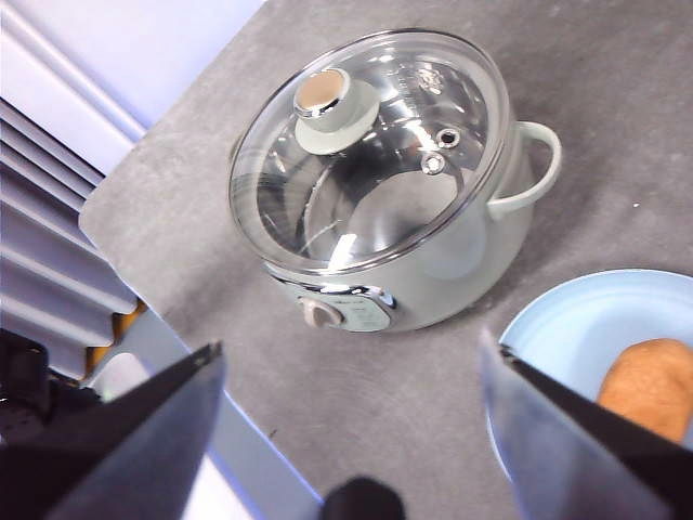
Operator: how much the gripper must go left-right, up-down and front-back for touching the potato near (649, 384)?
Robot: 0.180 metres right; 0.107 metres down; 0.135 metres forward.
